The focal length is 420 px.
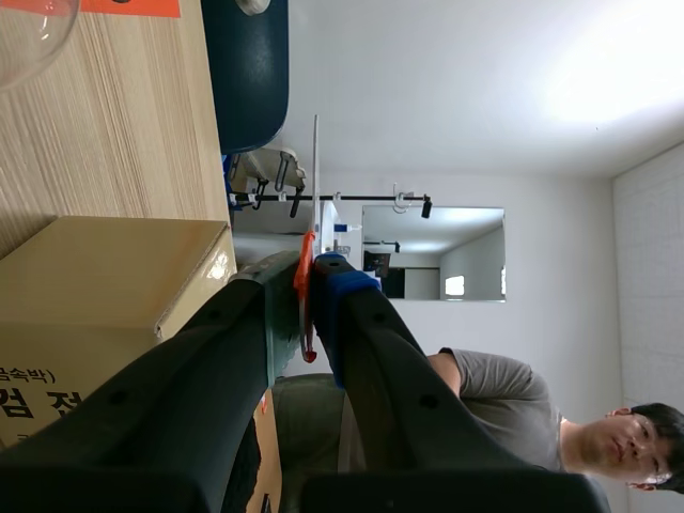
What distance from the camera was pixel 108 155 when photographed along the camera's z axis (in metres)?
0.292

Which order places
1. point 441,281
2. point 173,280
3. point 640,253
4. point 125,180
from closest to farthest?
point 173,280 < point 125,180 < point 640,253 < point 441,281

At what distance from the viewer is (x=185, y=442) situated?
2.61 inches

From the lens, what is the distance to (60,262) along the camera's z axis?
0.669 ft

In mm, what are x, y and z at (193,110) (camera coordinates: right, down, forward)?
(-160, -149, 430)

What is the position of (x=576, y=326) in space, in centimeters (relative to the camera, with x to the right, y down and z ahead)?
(136.2, 43.2, 247.1)

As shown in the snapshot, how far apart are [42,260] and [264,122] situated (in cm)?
41.6

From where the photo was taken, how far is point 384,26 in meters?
1.331

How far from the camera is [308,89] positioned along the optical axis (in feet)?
5.605

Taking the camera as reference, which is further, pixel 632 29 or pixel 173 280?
pixel 632 29

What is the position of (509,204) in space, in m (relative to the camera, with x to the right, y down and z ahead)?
(0.998, -0.308, 2.584)

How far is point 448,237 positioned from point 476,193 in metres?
0.534

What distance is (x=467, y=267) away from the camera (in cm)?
301.9

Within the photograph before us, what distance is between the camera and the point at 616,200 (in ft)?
8.208

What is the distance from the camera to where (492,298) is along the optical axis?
8.716ft

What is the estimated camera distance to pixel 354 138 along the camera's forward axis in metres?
2.169

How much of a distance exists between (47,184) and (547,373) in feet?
8.899

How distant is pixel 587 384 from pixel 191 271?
2782 millimetres

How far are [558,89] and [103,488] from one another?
6.319ft

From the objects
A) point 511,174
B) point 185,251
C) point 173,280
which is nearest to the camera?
point 173,280

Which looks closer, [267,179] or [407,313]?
[267,179]

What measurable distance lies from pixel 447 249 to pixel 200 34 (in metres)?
2.920
